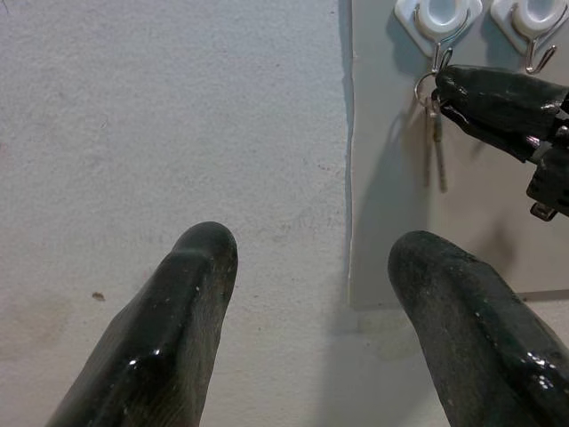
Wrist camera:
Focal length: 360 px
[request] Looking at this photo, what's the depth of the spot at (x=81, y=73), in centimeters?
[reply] About 22.5 cm.
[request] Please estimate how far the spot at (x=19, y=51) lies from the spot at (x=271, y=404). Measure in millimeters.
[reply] About 326 mm.
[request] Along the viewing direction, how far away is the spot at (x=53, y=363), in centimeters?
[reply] About 29.8 cm.
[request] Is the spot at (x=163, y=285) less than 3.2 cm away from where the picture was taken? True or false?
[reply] False.
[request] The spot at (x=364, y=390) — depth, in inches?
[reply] About 13.2 in.
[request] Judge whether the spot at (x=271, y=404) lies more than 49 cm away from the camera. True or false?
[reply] False.
